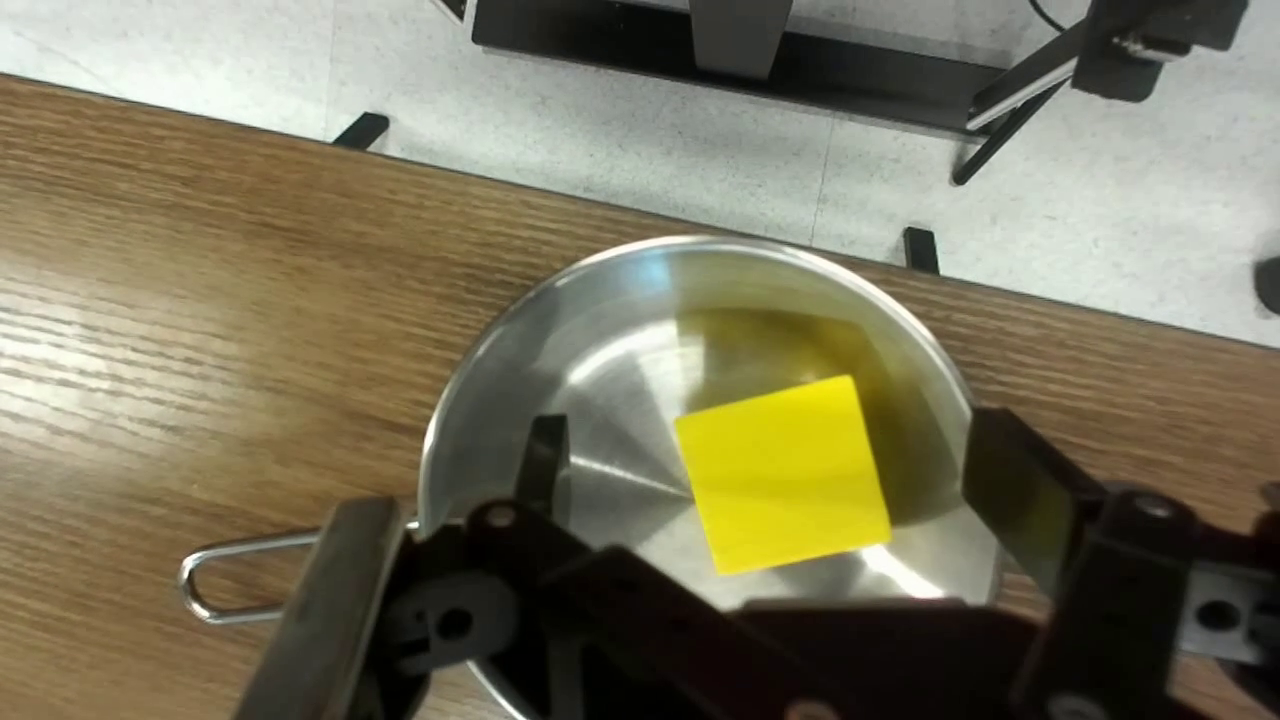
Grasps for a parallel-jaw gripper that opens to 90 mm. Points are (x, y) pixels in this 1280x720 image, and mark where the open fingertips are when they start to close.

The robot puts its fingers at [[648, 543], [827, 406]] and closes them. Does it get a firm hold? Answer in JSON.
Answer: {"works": false, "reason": "finger_hits_object"}

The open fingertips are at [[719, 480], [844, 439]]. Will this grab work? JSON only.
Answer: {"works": false, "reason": "too_narrow"}

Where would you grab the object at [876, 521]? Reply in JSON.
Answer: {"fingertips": [[657, 493], [914, 435]]}

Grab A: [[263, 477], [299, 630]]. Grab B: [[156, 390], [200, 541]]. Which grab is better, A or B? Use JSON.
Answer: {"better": "A", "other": "finger_hits_object"}

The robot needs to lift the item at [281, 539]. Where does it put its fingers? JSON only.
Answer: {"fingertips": [[260, 480], [306, 629]]}

